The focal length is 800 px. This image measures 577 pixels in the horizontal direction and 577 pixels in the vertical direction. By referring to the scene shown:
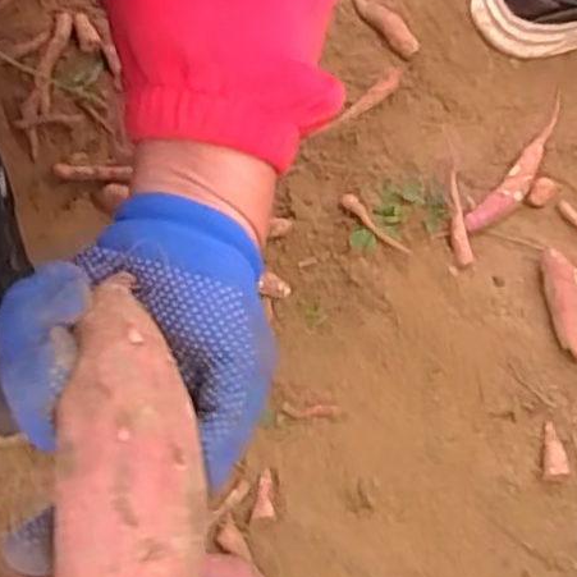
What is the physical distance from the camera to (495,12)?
2.189ft

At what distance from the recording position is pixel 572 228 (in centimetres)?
60.8

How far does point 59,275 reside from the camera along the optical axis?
307mm

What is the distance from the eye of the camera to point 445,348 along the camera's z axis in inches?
21.80

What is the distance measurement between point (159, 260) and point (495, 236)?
0.342m

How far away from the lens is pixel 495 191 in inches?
23.65

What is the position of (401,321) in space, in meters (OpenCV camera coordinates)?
(0.079, 0.024, 0.555)

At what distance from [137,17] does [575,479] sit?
0.388 m

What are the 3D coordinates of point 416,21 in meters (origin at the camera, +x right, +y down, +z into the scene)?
(0.104, -0.214, 0.673)

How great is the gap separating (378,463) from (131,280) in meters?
0.250

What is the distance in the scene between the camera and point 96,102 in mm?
656

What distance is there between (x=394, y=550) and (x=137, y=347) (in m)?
0.282

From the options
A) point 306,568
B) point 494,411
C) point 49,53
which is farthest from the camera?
point 49,53

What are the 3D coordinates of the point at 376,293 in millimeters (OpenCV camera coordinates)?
(62, 5, 559)

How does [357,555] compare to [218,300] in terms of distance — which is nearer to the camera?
[218,300]

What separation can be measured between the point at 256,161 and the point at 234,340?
82 mm

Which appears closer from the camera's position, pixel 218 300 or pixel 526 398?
pixel 218 300

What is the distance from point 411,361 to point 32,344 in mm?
319

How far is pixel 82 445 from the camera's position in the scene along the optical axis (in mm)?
264

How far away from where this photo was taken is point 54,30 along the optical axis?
671 mm

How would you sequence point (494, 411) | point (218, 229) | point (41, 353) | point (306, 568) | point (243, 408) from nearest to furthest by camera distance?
1. point (41, 353)
2. point (243, 408)
3. point (218, 229)
4. point (306, 568)
5. point (494, 411)

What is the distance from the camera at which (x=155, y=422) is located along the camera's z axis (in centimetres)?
26.6
